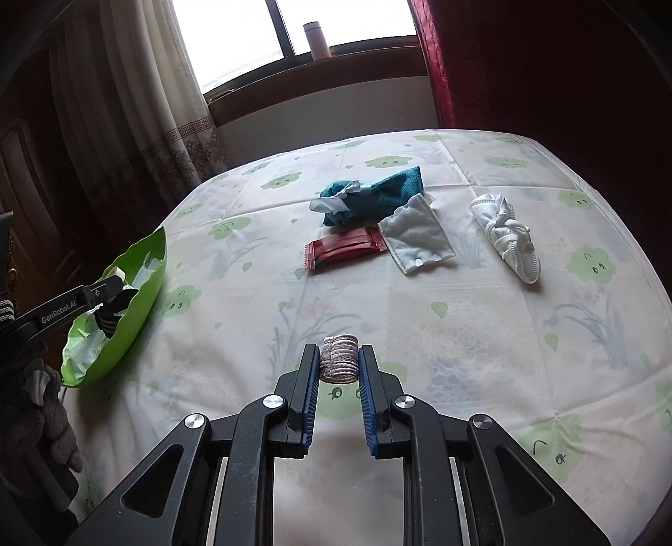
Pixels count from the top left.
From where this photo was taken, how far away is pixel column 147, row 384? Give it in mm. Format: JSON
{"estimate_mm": 172}
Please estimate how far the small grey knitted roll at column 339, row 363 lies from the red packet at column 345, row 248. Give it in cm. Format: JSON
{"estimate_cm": 12.0}
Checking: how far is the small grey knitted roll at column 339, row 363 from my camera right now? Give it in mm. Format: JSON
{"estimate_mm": 113}
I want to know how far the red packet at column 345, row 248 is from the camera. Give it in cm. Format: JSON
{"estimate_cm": 21.3}
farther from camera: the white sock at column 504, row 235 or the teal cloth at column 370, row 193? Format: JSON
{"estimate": "teal cloth"}
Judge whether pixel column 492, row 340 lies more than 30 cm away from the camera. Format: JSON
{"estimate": false}
